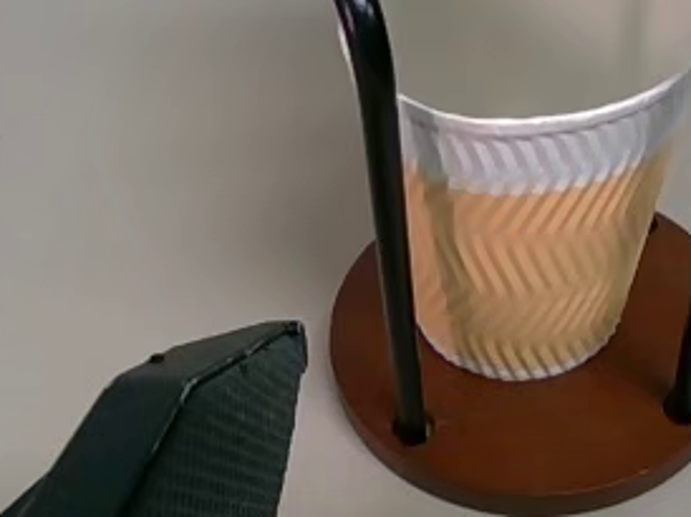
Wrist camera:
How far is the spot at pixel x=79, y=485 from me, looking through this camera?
2.8 inches
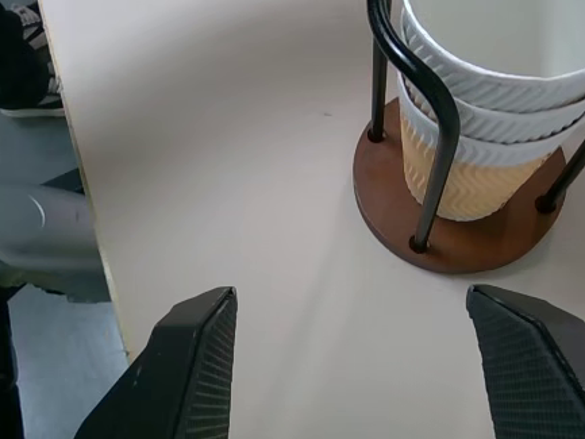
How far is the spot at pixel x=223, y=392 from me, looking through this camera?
3.3 inches
